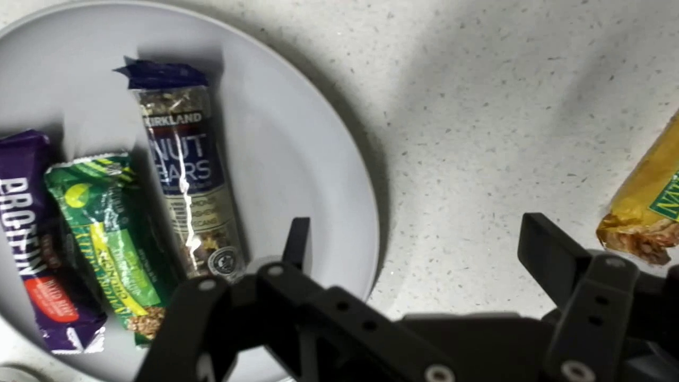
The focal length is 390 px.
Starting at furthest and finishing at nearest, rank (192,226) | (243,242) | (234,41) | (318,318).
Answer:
(243,242) > (192,226) > (234,41) > (318,318)

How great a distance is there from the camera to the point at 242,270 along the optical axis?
24.7cm

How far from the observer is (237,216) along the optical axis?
0.244 metres

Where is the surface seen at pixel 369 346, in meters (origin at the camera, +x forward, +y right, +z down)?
(0.076, 0.005, 0.031)

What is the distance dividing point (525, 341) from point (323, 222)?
0.541 feet

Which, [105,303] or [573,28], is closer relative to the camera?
[573,28]

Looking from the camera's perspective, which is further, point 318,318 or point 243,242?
point 243,242

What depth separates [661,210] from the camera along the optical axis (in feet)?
0.686

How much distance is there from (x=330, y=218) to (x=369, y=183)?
3.8 cm

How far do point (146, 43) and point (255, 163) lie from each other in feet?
0.277

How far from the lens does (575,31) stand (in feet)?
0.667

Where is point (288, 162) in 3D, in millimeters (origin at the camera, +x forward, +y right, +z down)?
(230, -32, -14)

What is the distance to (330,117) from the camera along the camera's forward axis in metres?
0.206

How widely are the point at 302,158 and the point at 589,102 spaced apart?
0.165 metres

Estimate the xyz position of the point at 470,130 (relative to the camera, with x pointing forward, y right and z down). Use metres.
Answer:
(0.224, 0.074, -0.032)

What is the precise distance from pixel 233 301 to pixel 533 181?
195 mm

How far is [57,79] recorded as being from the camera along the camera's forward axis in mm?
213

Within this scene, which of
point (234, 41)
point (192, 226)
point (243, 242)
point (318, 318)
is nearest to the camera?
point (318, 318)

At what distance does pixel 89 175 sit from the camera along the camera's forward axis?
0.220 m

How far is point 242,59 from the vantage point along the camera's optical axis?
0.204 meters

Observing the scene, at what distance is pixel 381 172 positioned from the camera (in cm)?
23.5

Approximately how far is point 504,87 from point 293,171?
0.129m
